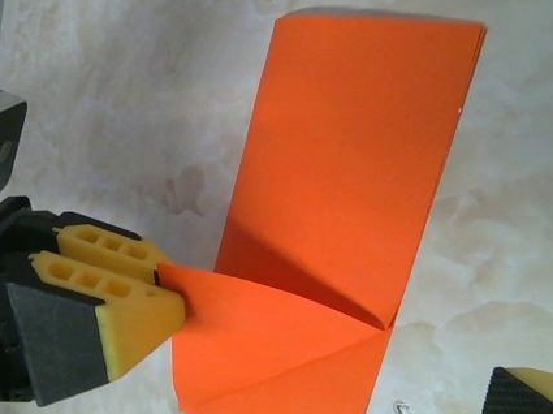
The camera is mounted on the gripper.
Let me check the distance from the paper at x=355, y=143 to the spot at pixel x=411, y=199. In inches, please.
Answer:
About 1.3 inches
The spot at pixel x=128, y=257 is less than 3 inches from camera, true?
Answer:
No
Q: distance between the spot at pixel x=109, y=164 and the spot at pixel x=502, y=257, in inches?
Answer:
About 10.9 inches
What's the camera depth reading for the paper at x=355, y=143, in inches?
Answer:
About 7.6 inches
Quick one: the spot at pixel x=141, y=68 or the spot at pixel x=411, y=199, which is farther out from the camera?
Answer:
The spot at pixel x=141, y=68
How much distance separates the camera from the spot at pixel x=109, y=164, in inches?
Answer:
About 13.9 inches
depth of the spot at pixel x=165, y=80
In inches, please.
Answer:
About 12.0 inches
How far off is the spot at pixel x=502, y=257 from whoever took this picture, in inches?
Answer:
About 5.9 inches
